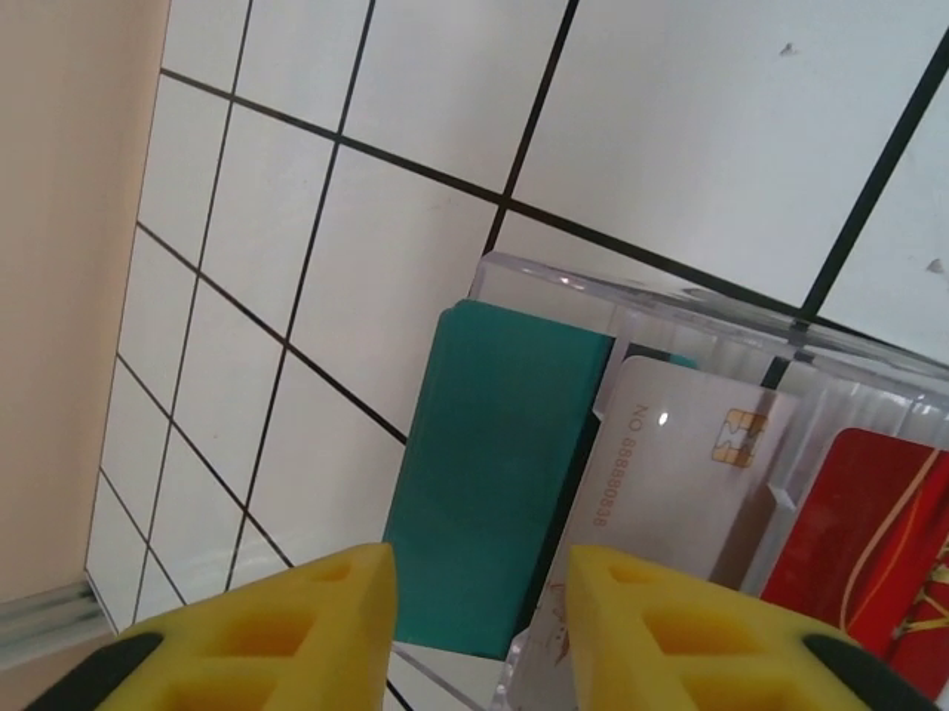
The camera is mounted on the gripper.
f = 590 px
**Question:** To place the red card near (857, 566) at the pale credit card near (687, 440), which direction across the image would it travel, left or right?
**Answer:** left

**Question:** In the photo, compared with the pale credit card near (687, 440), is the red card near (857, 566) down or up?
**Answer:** down

